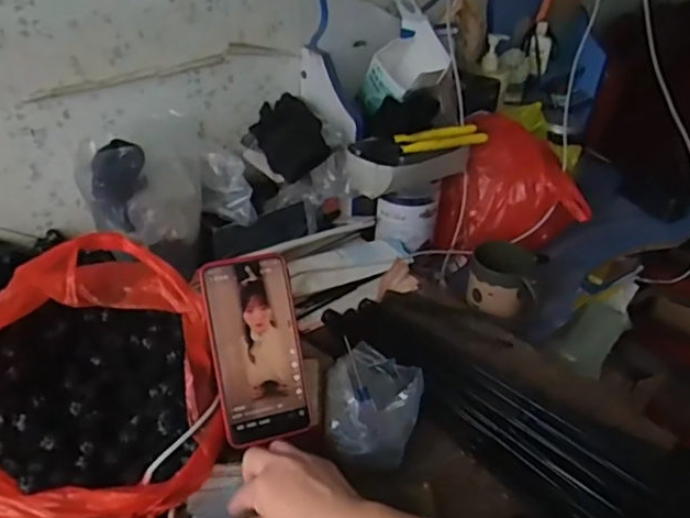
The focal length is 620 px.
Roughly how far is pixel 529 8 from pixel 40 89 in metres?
0.906

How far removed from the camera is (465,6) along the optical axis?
1.056 meters

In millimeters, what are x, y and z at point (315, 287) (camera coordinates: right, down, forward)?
(-39, 38, 829)

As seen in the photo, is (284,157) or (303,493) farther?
(284,157)

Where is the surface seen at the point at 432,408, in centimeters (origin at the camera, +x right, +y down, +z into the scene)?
(9.2, 15.7, 64.6)

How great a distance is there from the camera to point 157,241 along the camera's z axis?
29.37 inches

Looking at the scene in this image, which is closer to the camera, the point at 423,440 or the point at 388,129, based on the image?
the point at 423,440

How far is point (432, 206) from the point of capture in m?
0.931

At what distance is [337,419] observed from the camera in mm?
584

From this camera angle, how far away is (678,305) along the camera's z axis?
1468 millimetres

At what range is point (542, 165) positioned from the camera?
93.8 centimetres

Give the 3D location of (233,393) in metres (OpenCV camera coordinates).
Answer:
(-0.098, 0.118, 0.548)

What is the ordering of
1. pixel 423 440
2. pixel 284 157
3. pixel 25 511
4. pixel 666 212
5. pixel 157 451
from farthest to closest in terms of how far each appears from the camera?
pixel 666 212 → pixel 284 157 → pixel 423 440 → pixel 157 451 → pixel 25 511

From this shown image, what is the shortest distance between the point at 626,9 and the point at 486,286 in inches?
28.48

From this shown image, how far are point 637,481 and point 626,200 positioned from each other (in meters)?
0.750

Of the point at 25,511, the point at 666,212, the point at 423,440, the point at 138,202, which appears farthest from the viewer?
the point at 666,212

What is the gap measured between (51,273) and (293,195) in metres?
0.383

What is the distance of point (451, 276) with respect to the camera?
0.950 meters

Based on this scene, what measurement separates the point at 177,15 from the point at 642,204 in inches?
35.01

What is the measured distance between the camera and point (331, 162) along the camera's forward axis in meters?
0.936

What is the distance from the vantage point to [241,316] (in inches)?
21.72

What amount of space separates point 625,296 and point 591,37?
547 mm

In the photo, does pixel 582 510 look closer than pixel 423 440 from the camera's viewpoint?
Yes
